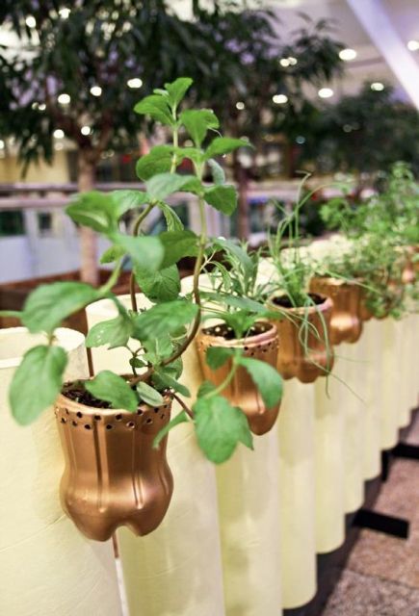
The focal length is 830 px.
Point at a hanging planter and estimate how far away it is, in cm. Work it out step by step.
Pixel: (113, 467)
Edge pixels: (101, 409), (136, 534)
Span in the image = √((136 − 101)² + (534 − 409)²) = 130 px
Real span ≈ 11.9 cm
Distance from the camera = focal length × real span / span in the image = 830 × 11.9 / 130 = 76.0 cm
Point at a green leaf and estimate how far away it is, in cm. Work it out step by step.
Pixel: (37, 382)
Edge pixels: (18, 423), (54, 346)
Span in the image = √((54 − 18)² + (423 − 346)²) = 85 px
Real span ≈ 6.5 cm
Distance from the camera = focal length × real span / span in the image = 830 × 6.5 / 85 = 63.5 cm
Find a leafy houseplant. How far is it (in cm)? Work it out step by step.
Pixel: (299, 305)
Edge pixels: (304, 178), (308, 382)
Span in the image = √((308 − 304)² + (382 − 178)²) = 204 px
Real span ≈ 26.5 cm
Distance from the camera = focal length × real span / span in the image = 830 × 26.5 / 204 = 107.8 cm
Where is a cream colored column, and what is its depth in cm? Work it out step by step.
Pixel: (298, 494)
Edge pixels: (294, 378), (298, 605)
Span in the image = √((298 − 294)² + (605 − 378)²) = 227 px
Real span ≈ 33.5 cm
Distance from the camera = focal length × real span / span in the image = 830 × 33.5 / 227 = 122.5 cm
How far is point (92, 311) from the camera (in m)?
0.957
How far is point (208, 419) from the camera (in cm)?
67.1
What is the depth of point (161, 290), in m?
0.772
